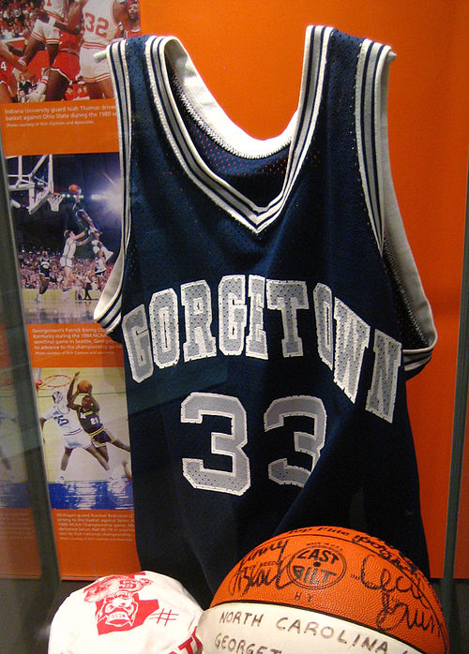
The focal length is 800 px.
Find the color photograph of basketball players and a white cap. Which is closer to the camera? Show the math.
Color photograph of basketball players: pixel (65, 231), depth ≈ 107.9 cm
White cap: pixel (128, 616), depth ≈ 90.6 cm
Compare the depths: 90.6 < 107.9
Answer: white cap
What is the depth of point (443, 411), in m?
1.106
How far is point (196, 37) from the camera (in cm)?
98.8
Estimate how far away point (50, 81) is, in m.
1.024
